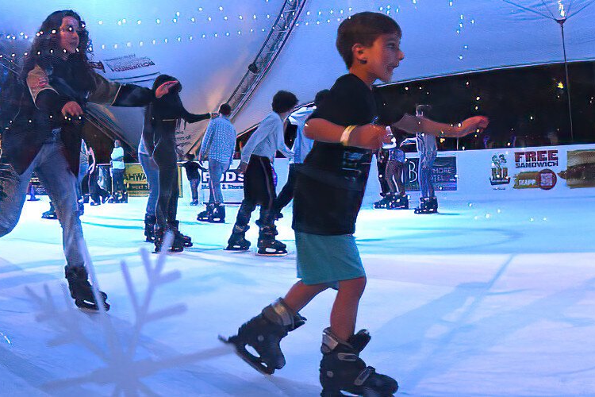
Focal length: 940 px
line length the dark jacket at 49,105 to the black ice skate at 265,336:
1.52 meters.
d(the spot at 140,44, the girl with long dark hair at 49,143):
0.65 meters.
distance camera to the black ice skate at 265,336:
4.09 meters.
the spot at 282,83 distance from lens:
4.47 meters.
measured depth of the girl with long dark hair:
4.59 meters.
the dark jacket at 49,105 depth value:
4.52 meters.
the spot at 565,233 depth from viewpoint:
4.27 meters.
